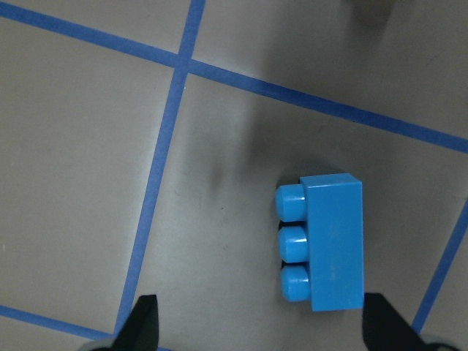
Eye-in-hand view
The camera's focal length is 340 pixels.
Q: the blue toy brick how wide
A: About 5.6 cm.
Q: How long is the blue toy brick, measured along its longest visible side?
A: 9.7 cm end to end.
